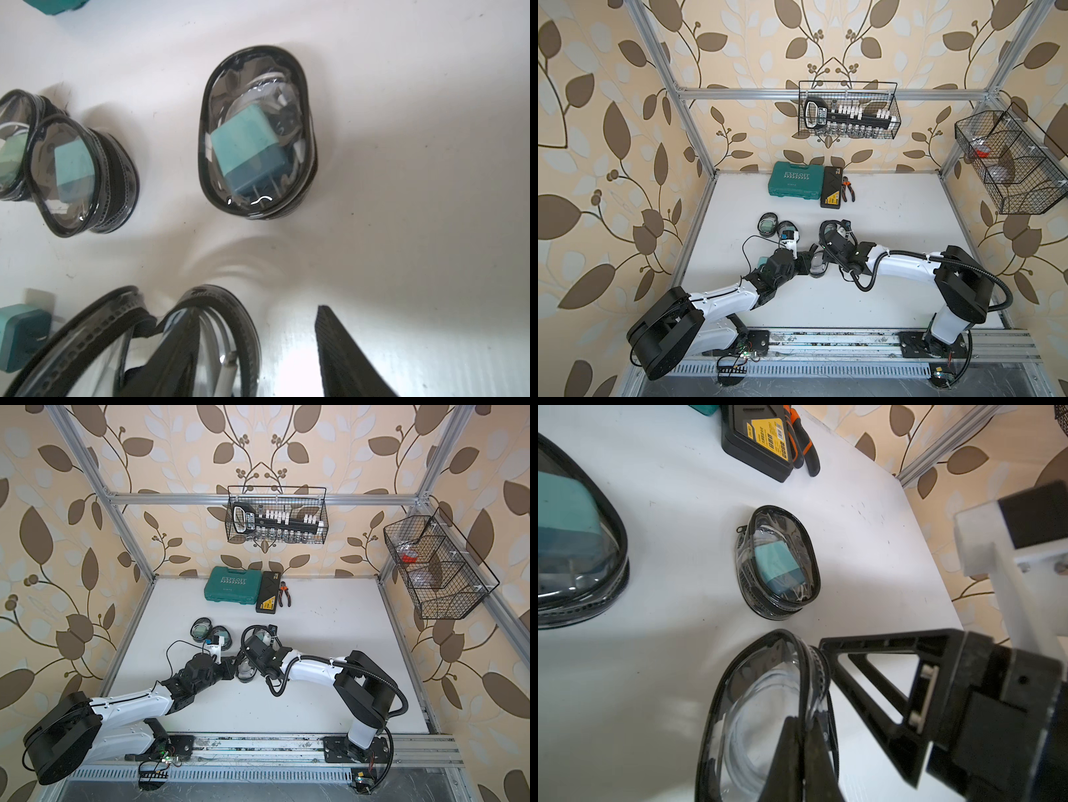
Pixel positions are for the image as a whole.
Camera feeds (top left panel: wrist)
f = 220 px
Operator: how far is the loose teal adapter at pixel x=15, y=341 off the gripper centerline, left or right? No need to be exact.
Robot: 207 mm left.
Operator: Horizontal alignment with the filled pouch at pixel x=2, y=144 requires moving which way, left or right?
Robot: Left.
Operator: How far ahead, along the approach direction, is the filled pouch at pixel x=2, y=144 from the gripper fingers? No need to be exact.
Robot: Approx. 154 mm.
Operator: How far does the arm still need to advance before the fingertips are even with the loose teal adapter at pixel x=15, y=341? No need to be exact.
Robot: Approx. 56 mm.
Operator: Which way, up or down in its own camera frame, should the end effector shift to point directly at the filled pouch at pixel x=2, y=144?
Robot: Up.
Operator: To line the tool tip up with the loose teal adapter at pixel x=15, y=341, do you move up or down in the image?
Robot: Down.
